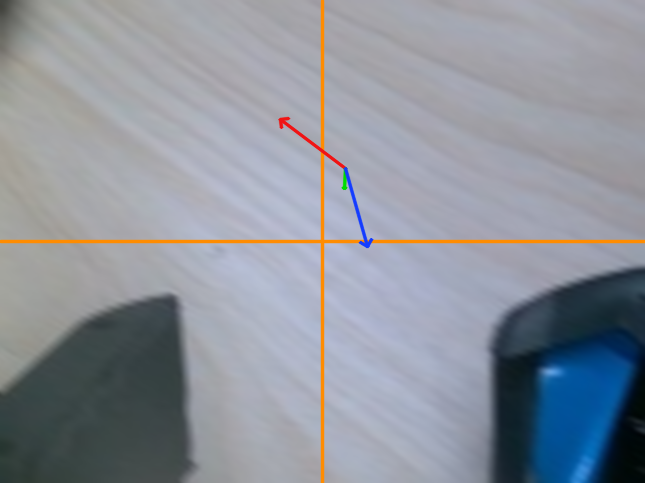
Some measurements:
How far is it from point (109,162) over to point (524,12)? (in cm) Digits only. 12
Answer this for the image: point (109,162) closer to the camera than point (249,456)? No
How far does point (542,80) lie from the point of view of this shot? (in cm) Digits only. 19
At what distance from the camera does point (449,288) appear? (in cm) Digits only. 17
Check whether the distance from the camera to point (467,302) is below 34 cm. Yes
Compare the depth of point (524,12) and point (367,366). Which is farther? point (524,12)
